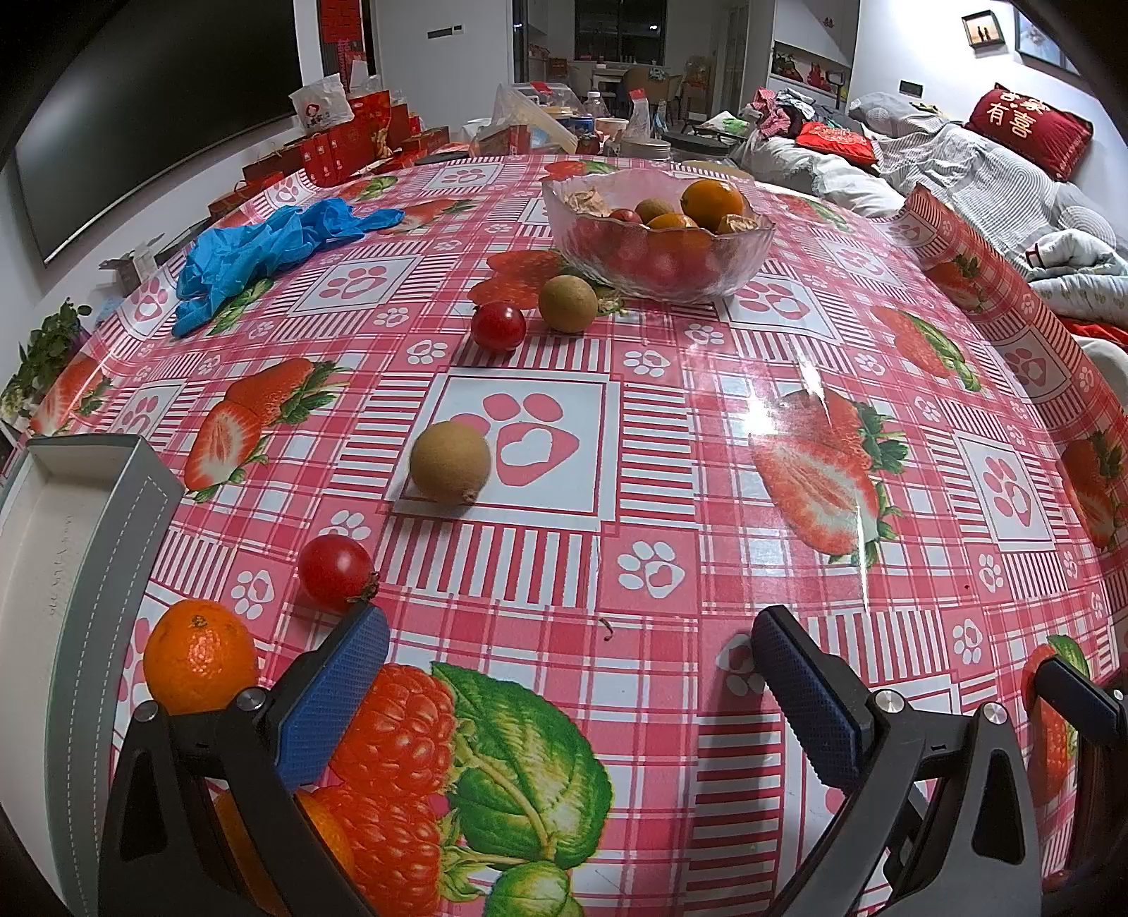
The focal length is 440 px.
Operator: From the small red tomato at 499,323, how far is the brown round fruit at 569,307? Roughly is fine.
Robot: about 0.03 m
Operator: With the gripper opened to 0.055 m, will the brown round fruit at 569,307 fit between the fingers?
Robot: yes
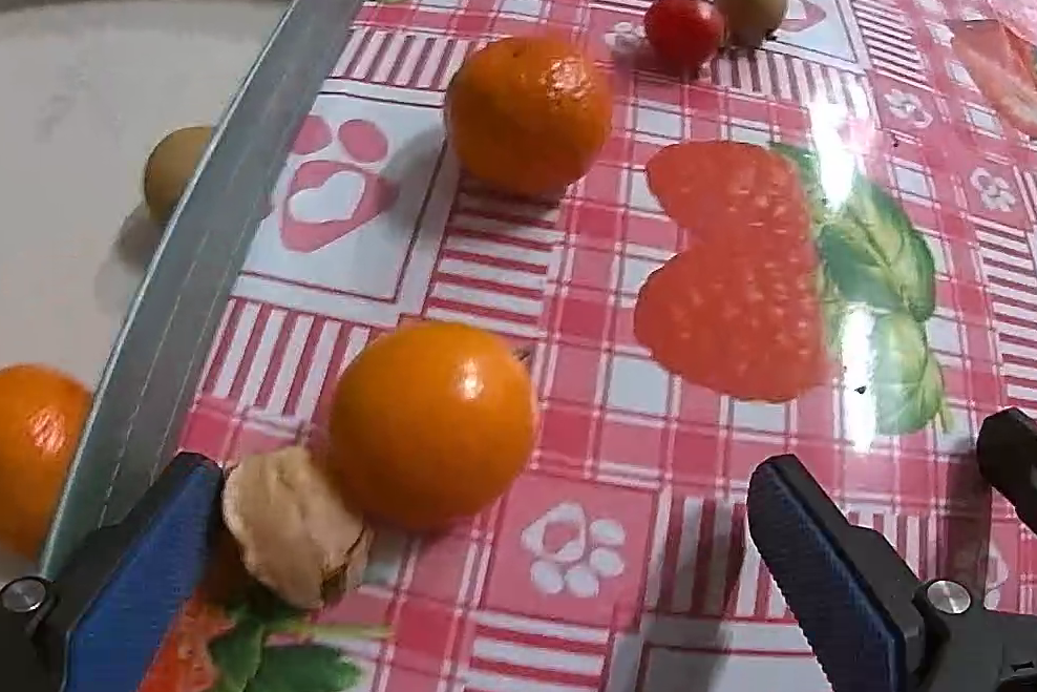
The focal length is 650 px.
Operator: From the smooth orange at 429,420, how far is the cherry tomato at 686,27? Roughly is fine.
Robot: about 0.13 m
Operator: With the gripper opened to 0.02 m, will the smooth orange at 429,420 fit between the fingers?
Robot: no
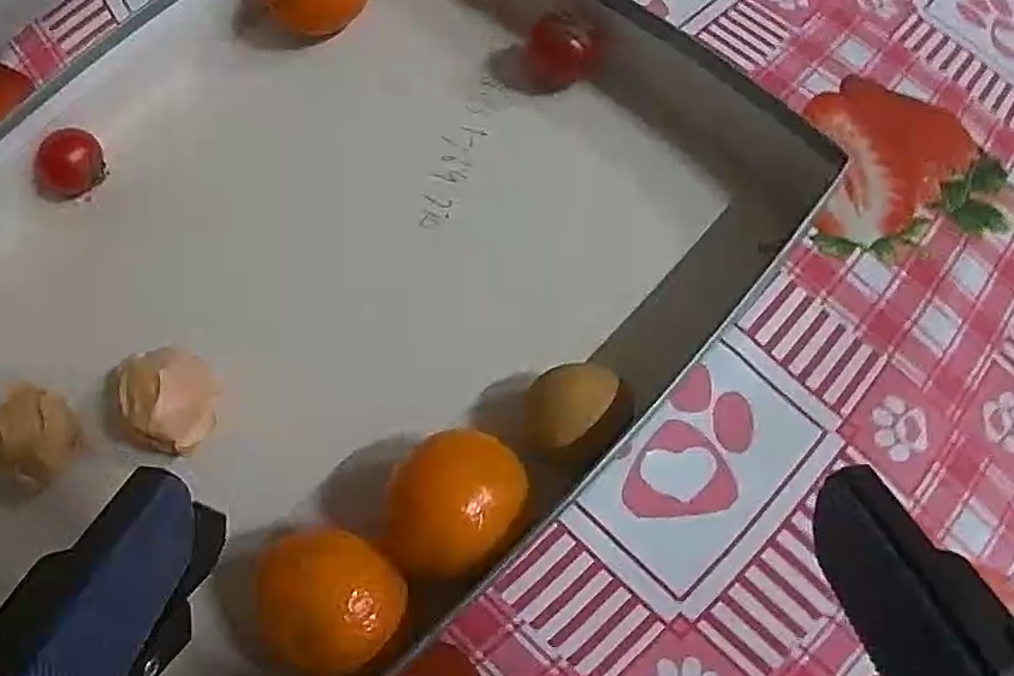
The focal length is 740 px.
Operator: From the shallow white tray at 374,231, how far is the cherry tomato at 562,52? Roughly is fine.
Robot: about 0.08 m
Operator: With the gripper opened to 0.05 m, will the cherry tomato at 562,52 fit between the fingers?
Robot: yes
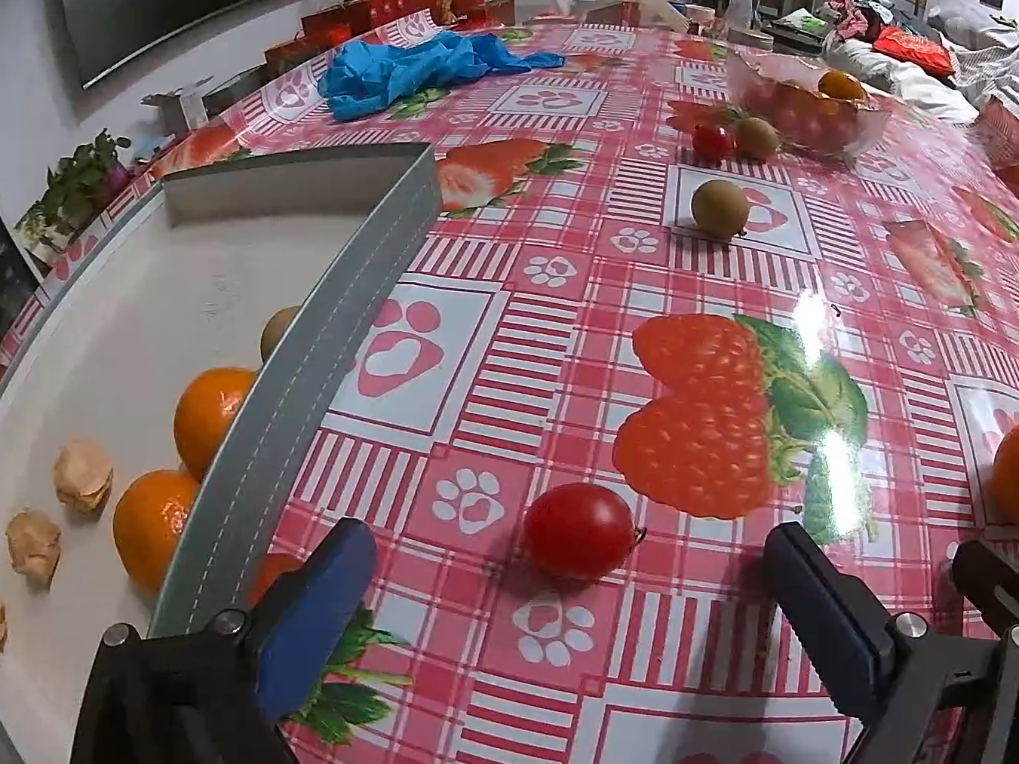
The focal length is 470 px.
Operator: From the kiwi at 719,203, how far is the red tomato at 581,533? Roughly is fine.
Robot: about 0.14 m
